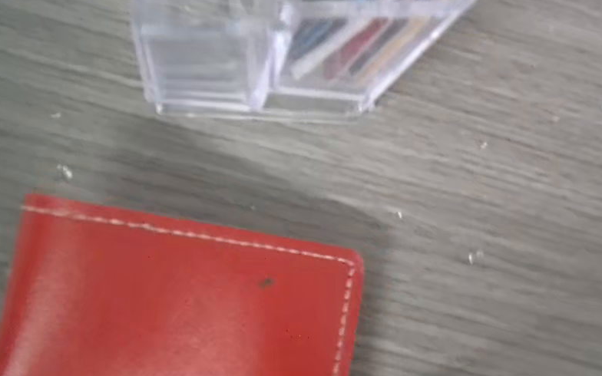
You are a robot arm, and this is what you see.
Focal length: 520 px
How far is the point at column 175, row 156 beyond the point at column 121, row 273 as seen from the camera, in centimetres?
3.4 cm.
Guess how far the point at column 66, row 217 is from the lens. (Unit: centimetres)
12.9 cm.
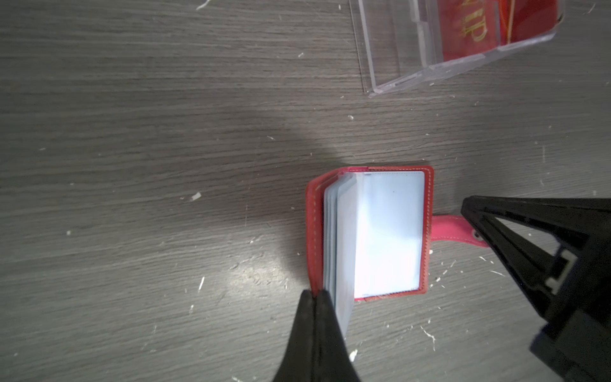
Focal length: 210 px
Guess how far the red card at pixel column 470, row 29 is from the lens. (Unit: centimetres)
13.4 cm.
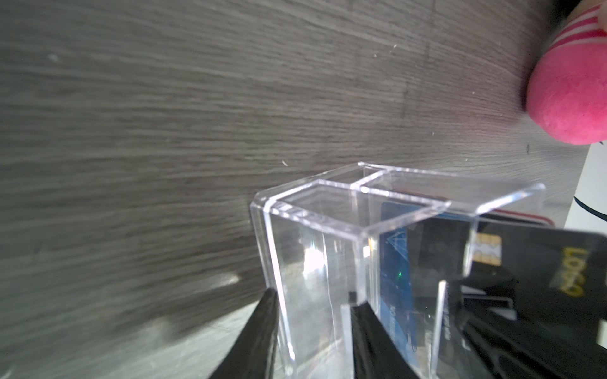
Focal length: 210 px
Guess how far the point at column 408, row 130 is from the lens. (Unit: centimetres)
12.6 cm.
